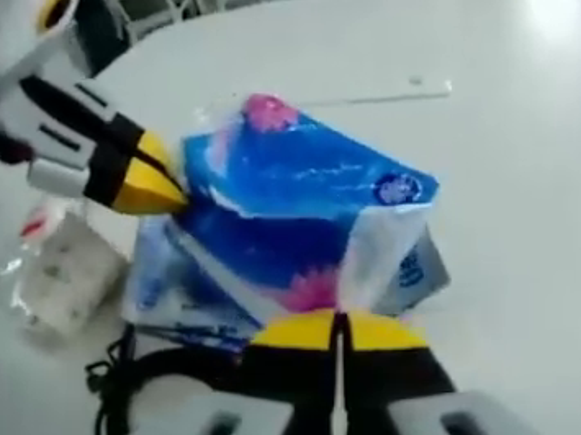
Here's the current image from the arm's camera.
The range from the camera to the surface at (460, 133) is 28.5 centimeters.
For the surface at (156, 108) versus the surface at (251, 141), closer to the camera is the surface at (251, 141).
The surface at (473, 234) sits 21.3 centimeters from the camera.
The range from the camera to the surface at (455, 110) is 30.9 centimeters.
Depth comparison of the surface at (337, 110) and the surface at (549, 18): the farther is the surface at (549, 18).
